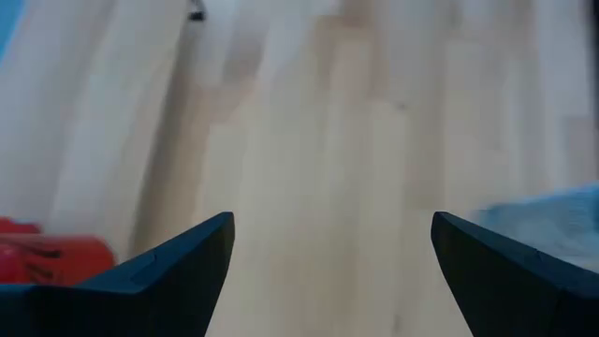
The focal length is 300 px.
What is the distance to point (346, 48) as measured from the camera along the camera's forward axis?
39.3 centimetres

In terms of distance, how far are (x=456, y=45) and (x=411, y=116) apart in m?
0.121

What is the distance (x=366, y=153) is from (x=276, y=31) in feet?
0.663

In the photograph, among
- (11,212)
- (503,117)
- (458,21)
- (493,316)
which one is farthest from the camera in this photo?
(458,21)

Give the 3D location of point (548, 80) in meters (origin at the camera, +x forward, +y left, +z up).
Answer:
(0.378, -0.312, 0.114)

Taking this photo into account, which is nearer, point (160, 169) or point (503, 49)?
point (160, 169)

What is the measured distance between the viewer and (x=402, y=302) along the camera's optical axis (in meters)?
0.319

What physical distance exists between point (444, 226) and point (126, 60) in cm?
37.7

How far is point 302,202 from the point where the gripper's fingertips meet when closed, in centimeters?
23.7

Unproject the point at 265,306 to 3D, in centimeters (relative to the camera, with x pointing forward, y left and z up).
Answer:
(32.1, 3.9, -14.4)

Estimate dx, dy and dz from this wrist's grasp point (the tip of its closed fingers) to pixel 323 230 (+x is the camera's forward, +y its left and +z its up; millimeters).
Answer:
(229, -13, -47)

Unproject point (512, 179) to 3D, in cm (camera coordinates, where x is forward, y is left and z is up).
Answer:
(34.9, -24.4, -0.9)

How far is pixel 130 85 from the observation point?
1.100 feet

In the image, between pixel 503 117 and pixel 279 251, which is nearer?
pixel 279 251

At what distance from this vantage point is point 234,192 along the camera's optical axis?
35.0cm

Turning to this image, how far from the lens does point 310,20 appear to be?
404 millimetres

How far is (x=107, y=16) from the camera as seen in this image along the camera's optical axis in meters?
0.358

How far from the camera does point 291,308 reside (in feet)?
1.049

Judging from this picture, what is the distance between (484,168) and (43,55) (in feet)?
1.735

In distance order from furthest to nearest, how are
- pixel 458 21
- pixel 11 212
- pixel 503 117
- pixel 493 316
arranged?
pixel 458 21, pixel 503 117, pixel 11 212, pixel 493 316

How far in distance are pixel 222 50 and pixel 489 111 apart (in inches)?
13.67

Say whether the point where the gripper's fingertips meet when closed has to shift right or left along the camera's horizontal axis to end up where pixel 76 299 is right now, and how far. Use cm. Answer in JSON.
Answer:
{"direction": "left", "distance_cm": 4.2}

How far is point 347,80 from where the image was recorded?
0.382 m

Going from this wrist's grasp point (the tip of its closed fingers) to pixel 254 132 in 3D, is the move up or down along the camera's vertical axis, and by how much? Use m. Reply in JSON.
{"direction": "up", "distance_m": 0.066}

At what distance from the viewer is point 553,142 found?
1.176ft

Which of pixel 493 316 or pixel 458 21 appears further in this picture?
pixel 458 21

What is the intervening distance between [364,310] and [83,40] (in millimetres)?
441
